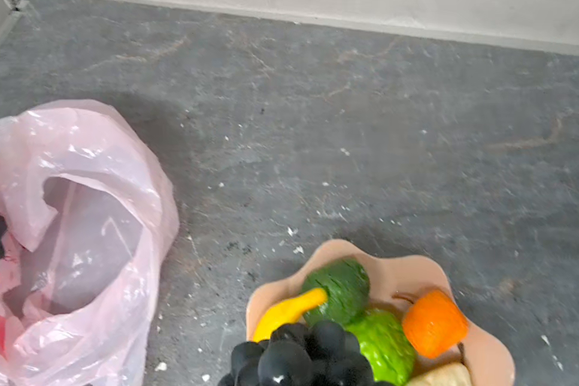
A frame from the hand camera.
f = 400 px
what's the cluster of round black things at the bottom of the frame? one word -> grapes
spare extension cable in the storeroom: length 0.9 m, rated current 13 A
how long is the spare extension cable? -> The spare extension cable is 0.9 m long.
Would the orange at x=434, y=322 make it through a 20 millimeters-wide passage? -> no
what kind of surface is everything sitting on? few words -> grey, marbled, stone-look surface
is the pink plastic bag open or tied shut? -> open
